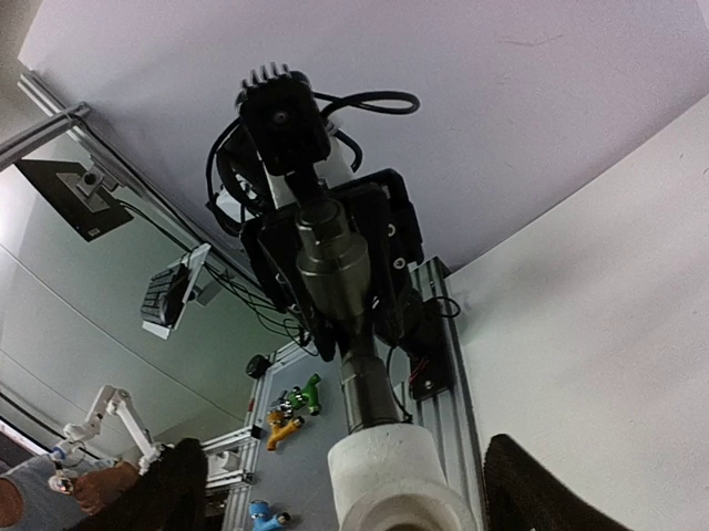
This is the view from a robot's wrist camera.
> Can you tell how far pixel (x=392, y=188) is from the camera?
21.7 centimetres
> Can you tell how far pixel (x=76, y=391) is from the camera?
176.4 centimetres
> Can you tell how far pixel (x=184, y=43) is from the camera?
50.9 centimetres
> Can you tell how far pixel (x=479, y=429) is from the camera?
47.2 centimetres
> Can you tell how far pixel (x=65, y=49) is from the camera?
49.5 centimetres
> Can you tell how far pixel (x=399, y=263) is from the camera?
20.9 centimetres
